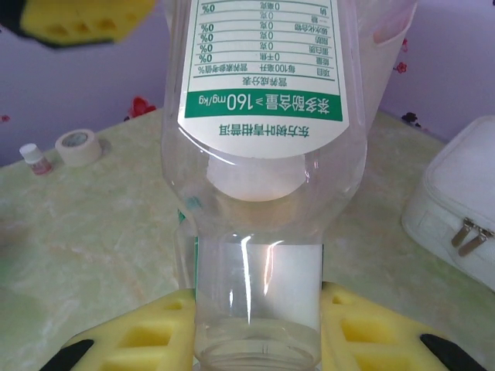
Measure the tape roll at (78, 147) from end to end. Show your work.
Actual size: about 6.6 cm
Edges: (60, 156), (96, 139)
Size in pixels = sqrt((96 - 60)^2 + (156 - 139)^2) = 40 px
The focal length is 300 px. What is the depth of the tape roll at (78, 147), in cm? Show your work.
Depth = focal length * actual size / size in pixels = 300 * 6.6 / 40 = 49.5 cm
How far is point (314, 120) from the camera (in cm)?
7.5
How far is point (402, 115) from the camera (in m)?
0.63
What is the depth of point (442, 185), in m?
0.34
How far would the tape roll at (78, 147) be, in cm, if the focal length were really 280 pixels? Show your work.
Depth = focal length * actual size / size in pixels = 280 * 6.6 / 40 = 46.2 cm
